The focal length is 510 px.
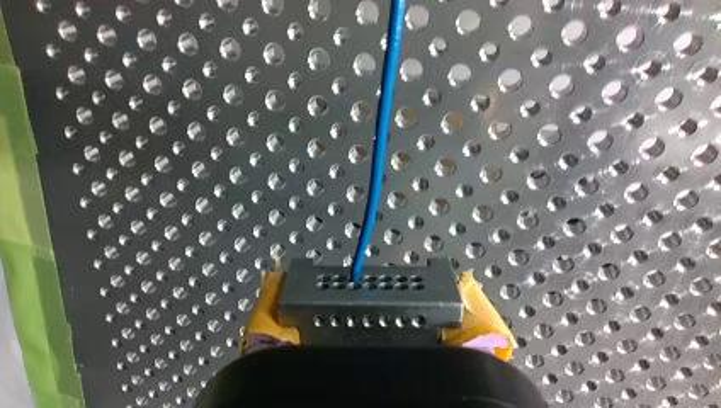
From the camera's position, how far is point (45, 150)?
0.889 feet

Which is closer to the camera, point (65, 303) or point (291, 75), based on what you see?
point (291, 75)

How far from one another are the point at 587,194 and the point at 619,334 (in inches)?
3.07

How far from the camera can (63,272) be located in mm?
311

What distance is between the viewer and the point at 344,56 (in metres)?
0.216

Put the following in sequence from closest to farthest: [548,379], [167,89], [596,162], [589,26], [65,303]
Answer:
[589,26], [596,162], [167,89], [548,379], [65,303]

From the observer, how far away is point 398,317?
11.6 centimetres

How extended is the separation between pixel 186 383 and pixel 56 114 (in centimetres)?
18.1

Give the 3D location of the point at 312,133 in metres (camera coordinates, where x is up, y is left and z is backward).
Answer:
(0.039, 0.023, -0.236)

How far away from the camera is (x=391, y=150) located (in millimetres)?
231

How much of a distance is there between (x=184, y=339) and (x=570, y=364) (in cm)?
22.3

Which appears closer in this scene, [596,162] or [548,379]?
[596,162]

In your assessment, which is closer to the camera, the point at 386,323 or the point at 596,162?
the point at 386,323

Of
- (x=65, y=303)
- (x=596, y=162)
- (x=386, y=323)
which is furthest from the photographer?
(x=65, y=303)

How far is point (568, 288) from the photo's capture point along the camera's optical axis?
0.246 m

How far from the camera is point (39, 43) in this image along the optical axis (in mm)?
242

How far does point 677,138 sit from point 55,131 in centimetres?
29.0

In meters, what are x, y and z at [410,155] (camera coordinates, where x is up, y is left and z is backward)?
(0.028, -0.022, -0.231)

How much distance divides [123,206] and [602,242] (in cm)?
24.3

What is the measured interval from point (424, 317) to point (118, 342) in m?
0.284

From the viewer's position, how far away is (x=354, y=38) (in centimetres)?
21.2

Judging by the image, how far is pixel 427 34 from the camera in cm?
20.6

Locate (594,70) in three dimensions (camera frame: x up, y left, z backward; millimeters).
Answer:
(58, -90, -201)
